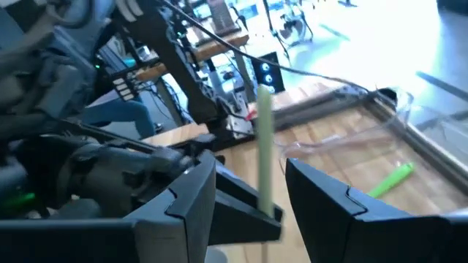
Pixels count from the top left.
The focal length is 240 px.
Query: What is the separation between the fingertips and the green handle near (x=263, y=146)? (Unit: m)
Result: Something like 0.034 meters.
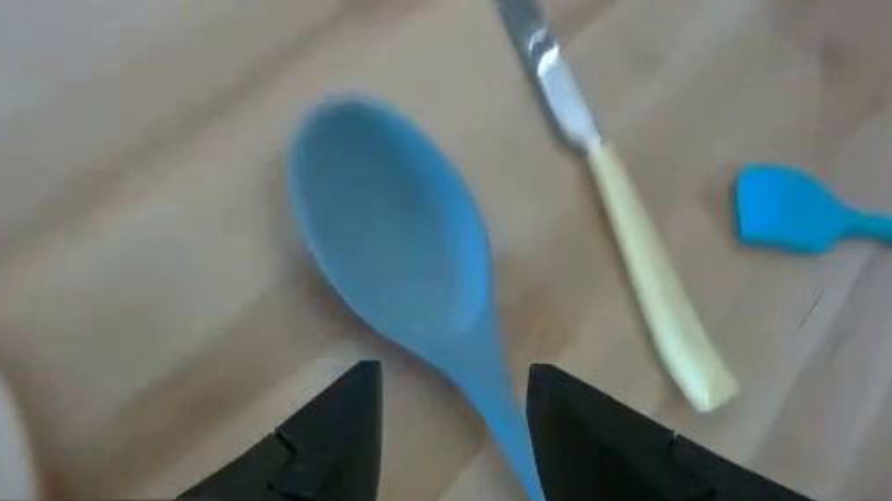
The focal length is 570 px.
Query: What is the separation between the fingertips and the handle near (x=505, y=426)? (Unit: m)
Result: Something like 0.076 meters.
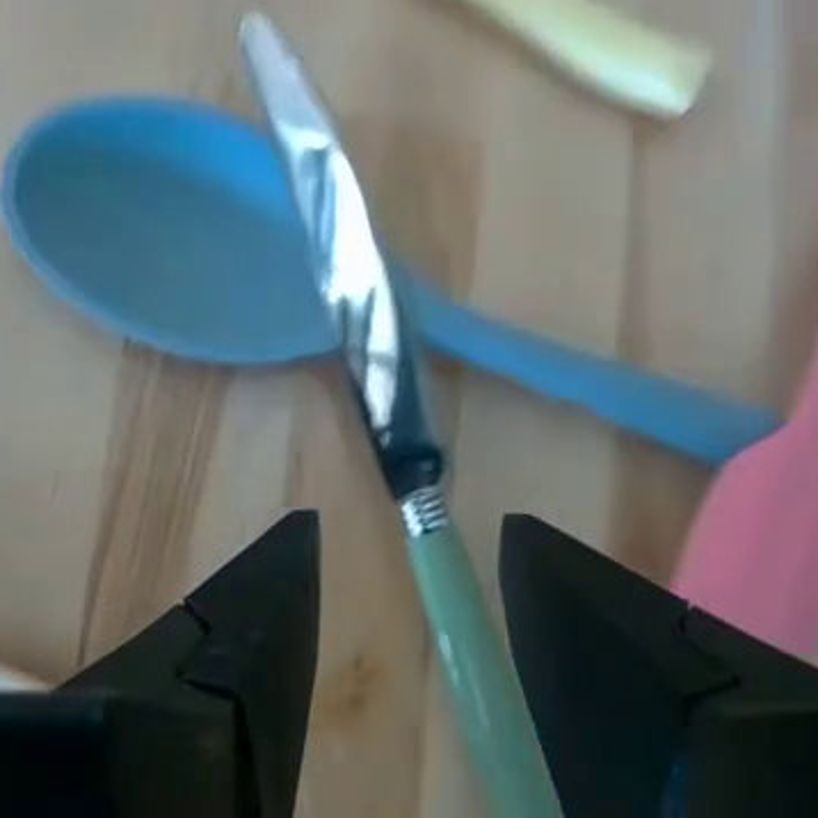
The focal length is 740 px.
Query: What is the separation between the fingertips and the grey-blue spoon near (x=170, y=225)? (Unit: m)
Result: Something like 0.101 meters.
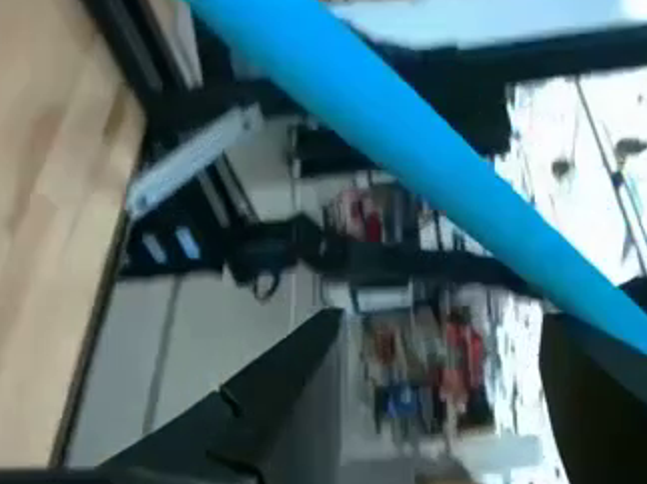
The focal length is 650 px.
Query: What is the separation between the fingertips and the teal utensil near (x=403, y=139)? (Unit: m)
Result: Something like 0.038 meters.
